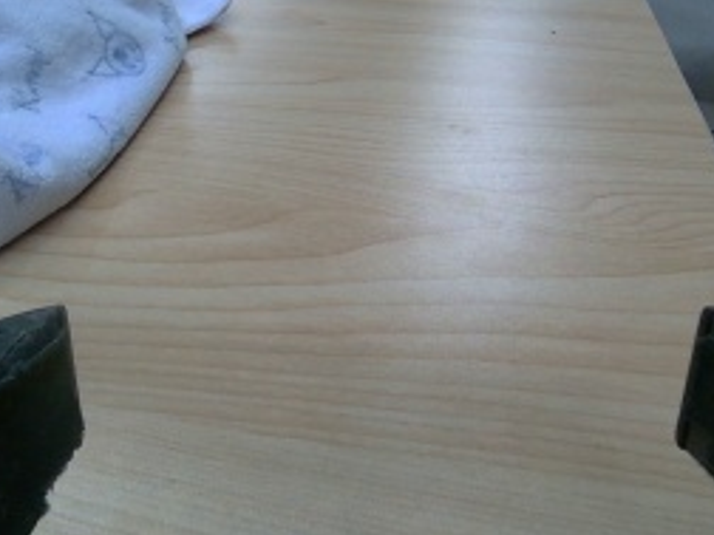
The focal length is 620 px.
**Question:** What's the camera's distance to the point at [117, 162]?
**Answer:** 22.3 cm

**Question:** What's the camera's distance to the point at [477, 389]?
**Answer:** 15.2 cm

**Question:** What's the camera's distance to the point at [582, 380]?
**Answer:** 15.5 cm

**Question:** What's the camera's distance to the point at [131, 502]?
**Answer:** 12.6 cm

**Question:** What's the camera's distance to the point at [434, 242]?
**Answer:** 19.4 cm

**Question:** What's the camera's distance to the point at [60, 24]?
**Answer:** 23.0 cm

